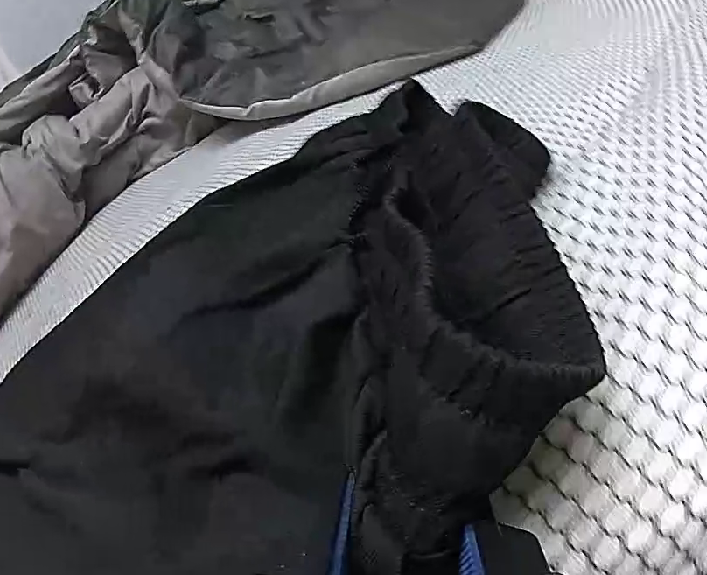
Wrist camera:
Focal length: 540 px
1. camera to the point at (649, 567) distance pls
113 mm
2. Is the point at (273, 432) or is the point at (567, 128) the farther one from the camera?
The point at (567, 128)
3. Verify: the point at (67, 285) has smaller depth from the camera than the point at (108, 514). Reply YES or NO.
NO
